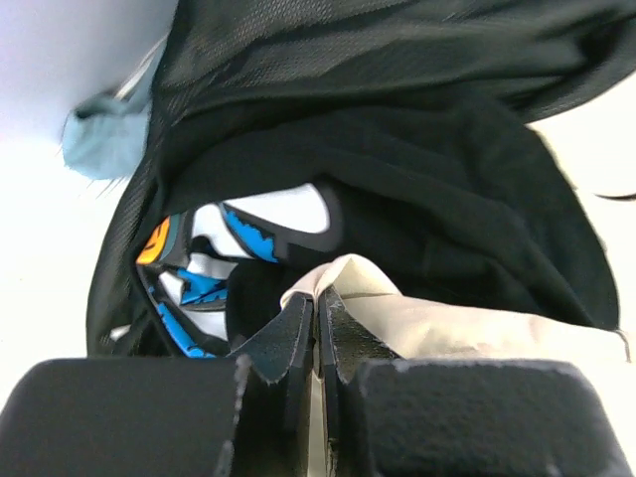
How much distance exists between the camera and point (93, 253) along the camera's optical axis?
33.7 centimetres

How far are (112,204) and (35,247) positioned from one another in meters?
0.074

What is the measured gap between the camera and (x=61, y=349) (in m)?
0.345

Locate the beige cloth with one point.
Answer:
(437,323)

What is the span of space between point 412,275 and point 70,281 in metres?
0.296

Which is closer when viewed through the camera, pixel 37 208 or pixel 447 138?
pixel 447 138

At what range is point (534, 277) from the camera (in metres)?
0.214

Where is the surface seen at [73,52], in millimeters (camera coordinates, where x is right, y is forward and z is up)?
(-157, 245, 122)

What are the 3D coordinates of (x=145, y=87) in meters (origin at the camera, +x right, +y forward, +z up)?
(-0.144, 0.318, 0.129)

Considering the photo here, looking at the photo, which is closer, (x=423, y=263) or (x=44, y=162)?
(x=423, y=263)

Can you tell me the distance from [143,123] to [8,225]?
0.143 metres

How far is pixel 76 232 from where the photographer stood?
0.331m

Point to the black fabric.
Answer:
(437, 200)

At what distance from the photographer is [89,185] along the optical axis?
12.83 inches

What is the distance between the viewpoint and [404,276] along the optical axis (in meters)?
0.210

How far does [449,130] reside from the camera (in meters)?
0.232

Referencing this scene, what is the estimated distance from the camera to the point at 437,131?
0.232m
